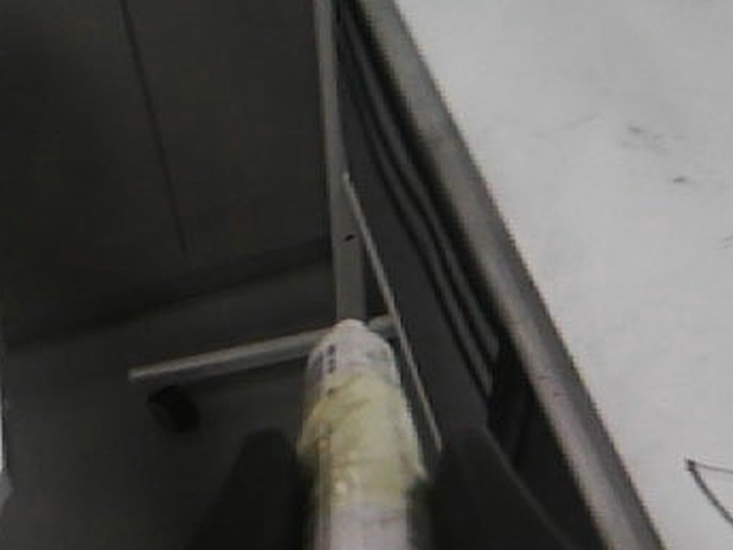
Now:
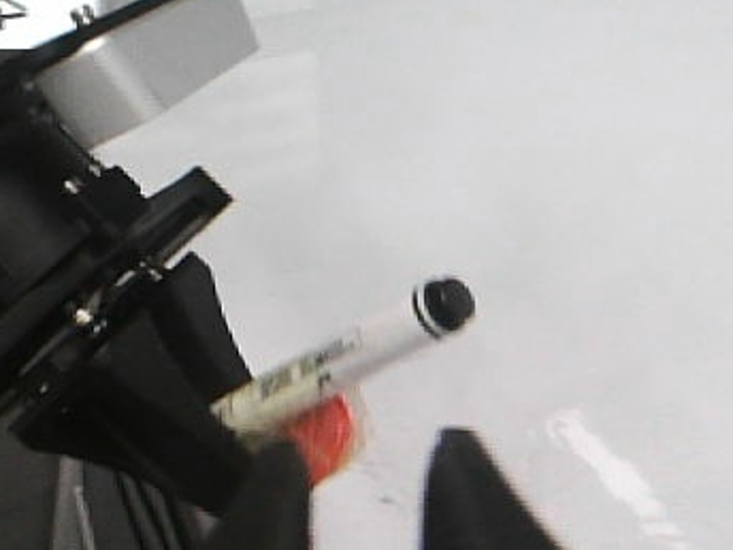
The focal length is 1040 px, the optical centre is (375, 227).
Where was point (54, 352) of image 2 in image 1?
moved
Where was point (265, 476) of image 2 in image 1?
on the gripper
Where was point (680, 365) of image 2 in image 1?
out of view
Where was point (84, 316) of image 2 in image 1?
moved
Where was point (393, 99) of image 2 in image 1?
out of view
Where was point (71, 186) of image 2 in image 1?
moved
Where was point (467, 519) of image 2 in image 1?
on the gripper
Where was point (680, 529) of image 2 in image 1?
out of view
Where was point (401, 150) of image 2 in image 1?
out of view
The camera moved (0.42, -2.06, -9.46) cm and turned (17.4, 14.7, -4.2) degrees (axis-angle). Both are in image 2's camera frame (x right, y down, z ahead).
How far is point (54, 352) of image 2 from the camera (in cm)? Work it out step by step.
Match in image 1: it moved, so can't triangulate
Estimated depth ≈ 26.6 cm
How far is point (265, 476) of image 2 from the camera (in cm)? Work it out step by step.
Match in image 1: it moves with the camera, so can't triangulate
Estimated depth ≈ 10.1 cm
